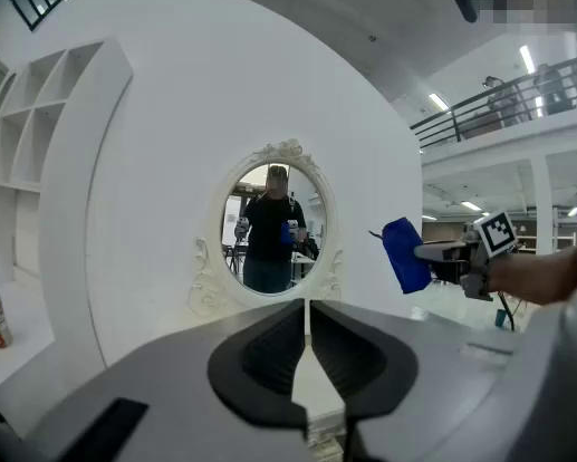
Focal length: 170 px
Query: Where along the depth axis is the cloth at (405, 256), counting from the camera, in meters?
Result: 0.295 m
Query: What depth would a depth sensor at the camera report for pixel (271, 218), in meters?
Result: 0.734 m
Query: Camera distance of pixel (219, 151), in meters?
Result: 0.624 m
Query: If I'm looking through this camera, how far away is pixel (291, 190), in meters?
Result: 0.751 m
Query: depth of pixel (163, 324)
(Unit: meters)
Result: 0.599 m
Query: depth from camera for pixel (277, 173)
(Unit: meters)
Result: 0.716 m
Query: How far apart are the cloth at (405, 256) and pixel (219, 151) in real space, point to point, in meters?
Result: 0.724 m
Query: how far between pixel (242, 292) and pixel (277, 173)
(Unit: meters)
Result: 0.522 m
